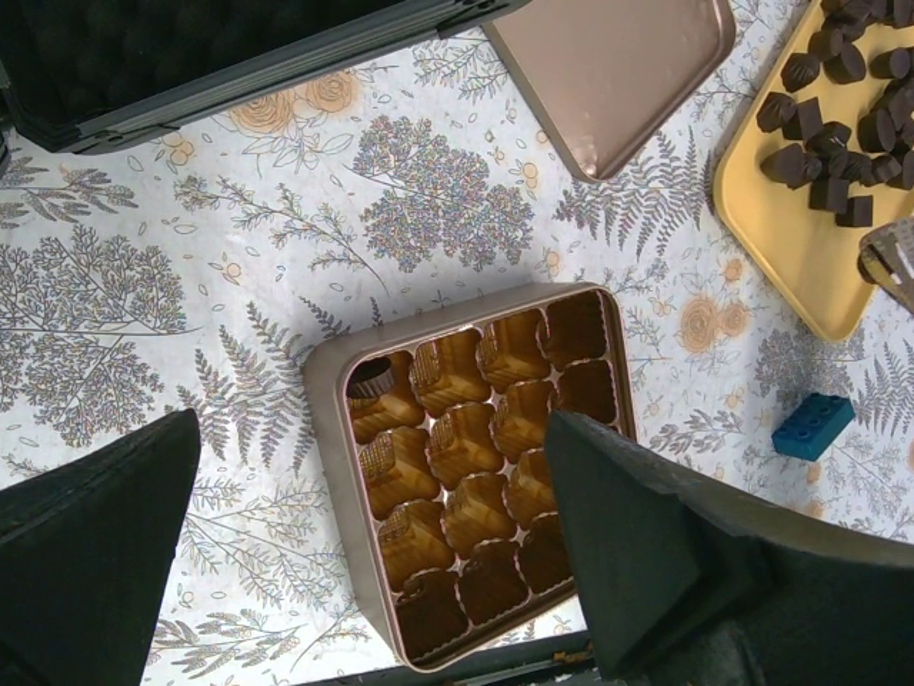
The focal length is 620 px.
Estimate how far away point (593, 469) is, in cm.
11.8
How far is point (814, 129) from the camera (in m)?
0.48
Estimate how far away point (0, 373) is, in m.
0.29
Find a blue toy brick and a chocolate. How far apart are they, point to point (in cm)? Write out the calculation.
Blue toy brick: pixel (823, 415), depth ≈ 51.5 cm
Chocolate: pixel (801, 67), depth ≈ 48.0 cm
Offset across the image ≈ 28.1 cm
Depth offset = 51.5 - 48.0 = 3.5 cm
Distance = sqrt(offset across the image^2 + depth offset^2) = sqrt(28.1^2 + 3.5^2) = 28.3 cm
